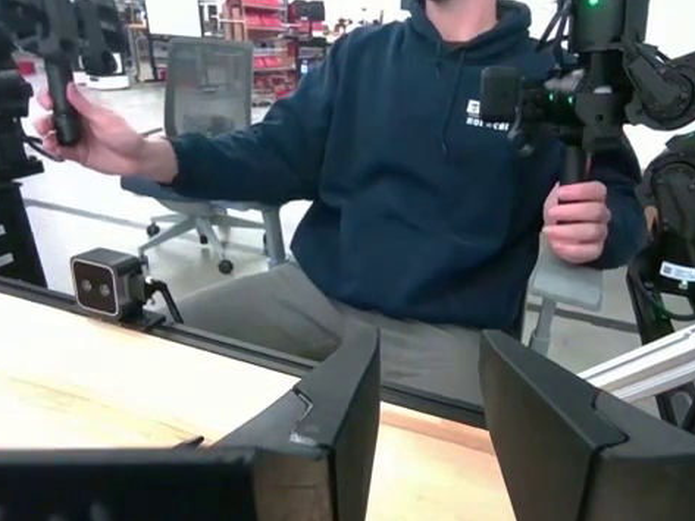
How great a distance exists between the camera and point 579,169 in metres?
0.376

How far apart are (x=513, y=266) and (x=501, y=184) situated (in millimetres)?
107

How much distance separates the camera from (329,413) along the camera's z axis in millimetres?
67

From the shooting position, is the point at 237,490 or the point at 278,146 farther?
the point at 278,146

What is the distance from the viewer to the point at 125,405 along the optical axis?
0.362 meters

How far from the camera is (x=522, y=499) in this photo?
0.079 meters

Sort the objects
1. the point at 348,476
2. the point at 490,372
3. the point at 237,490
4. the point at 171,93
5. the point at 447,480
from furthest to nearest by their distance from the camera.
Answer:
1. the point at 171,93
2. the point at 447,480
3. the point at 490,372
4. the point at 348,476
5. the point at 237,490

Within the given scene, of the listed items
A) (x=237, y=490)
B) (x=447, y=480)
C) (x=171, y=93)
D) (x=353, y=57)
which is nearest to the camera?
(x=237, y=490)

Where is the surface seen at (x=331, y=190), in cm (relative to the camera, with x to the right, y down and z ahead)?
(-2.0, -9.2, 62.8)

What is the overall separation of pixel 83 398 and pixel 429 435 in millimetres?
257

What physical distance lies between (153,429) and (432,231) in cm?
37.1

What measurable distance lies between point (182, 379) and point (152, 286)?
0.085 m

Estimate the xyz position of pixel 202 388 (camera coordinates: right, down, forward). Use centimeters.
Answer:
(-11.2, 9.9, 37.7)

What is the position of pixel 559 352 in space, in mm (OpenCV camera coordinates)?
(677, 296, 1462)

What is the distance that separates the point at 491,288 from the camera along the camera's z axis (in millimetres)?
581

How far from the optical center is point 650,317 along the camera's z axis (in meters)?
0.409

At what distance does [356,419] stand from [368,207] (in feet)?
1.786

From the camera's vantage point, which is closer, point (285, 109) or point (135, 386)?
point (135, 386)

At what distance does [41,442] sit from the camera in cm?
32.8

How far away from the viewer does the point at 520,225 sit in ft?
1.854

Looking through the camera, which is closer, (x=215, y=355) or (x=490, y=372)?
(x=490, y=372)

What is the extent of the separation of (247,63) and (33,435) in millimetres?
2086

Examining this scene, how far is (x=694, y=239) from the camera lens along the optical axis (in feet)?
1.238
